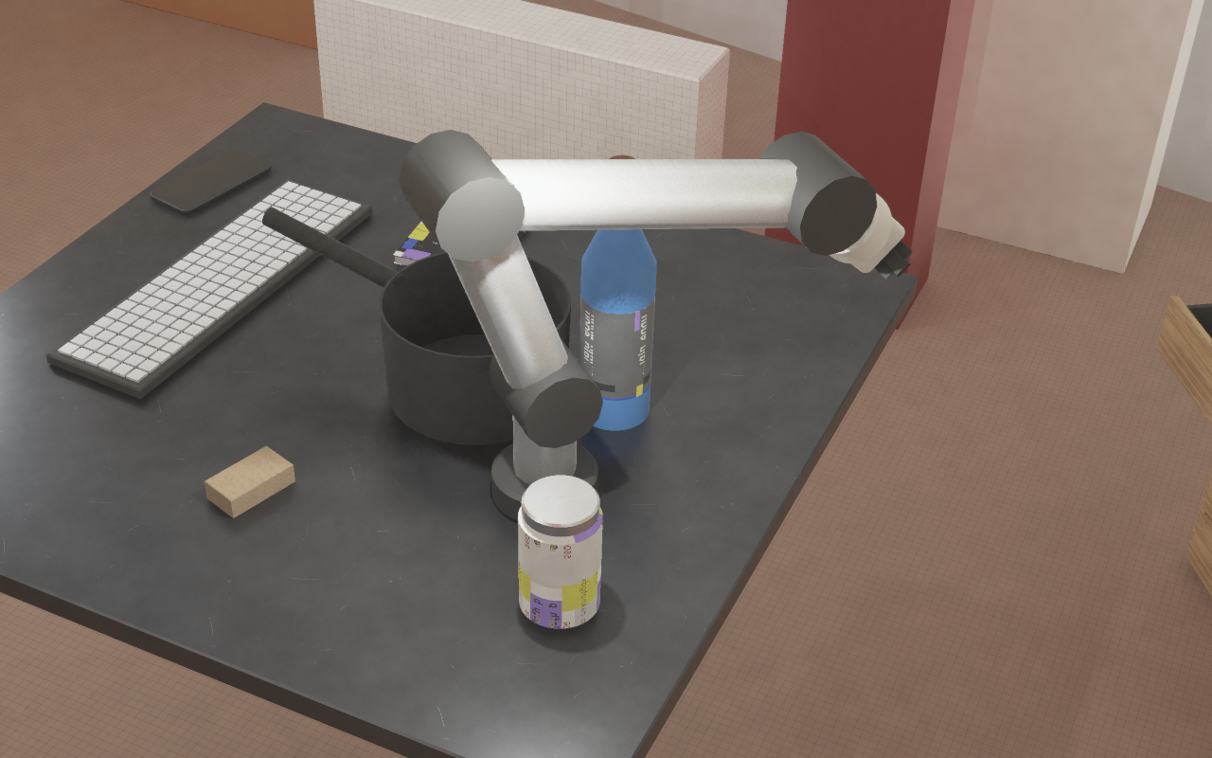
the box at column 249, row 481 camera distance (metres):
1.65
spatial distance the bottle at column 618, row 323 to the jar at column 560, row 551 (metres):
0.30
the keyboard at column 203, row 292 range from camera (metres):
1.92
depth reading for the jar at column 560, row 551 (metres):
1.47
